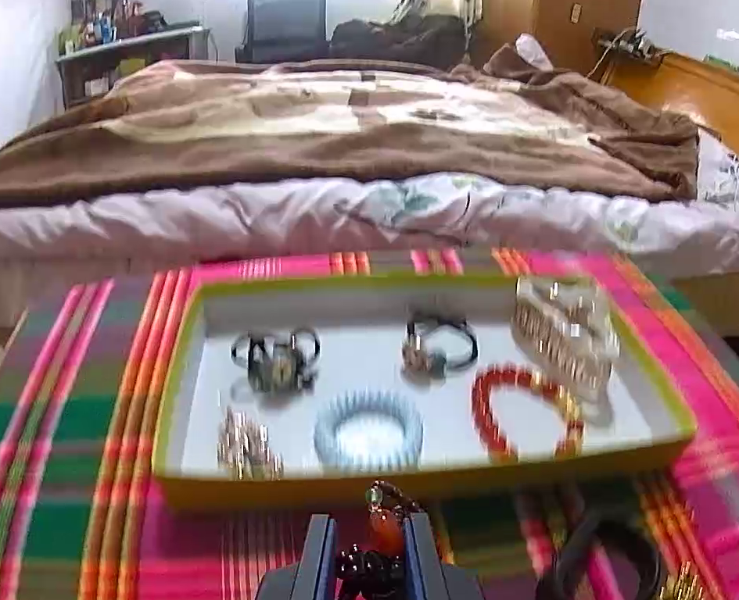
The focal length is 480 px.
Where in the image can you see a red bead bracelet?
[523, 411]

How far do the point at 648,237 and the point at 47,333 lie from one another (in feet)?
2.741

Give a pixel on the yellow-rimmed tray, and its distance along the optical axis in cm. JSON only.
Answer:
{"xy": [424, 481], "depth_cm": 19.6}

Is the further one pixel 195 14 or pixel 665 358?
pixel 195 14

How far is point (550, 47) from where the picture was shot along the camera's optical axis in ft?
6.114

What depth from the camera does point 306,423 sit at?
0.244m

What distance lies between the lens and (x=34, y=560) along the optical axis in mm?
162

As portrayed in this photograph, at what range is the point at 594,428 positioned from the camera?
0.251m

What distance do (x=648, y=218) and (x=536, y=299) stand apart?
60.8 cm

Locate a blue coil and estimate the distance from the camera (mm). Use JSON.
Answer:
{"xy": [369, 434], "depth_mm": 239}

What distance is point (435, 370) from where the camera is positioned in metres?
0.279

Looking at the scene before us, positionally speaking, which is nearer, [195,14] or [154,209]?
[154,209]

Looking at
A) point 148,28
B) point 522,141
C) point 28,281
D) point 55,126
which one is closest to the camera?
point 28,281

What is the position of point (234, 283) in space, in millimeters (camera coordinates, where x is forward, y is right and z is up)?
(303, -86, 13)

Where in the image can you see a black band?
(604,574)

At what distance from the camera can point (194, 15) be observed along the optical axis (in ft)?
7.364

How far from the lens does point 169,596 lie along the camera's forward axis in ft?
0.526

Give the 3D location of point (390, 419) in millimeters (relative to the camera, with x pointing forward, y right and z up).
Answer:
(248, 11, -63)

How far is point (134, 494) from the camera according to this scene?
20.1 centimetres

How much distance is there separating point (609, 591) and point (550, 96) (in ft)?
5.662

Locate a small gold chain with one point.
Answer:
[678, 595]

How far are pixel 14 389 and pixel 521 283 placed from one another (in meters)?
0.349
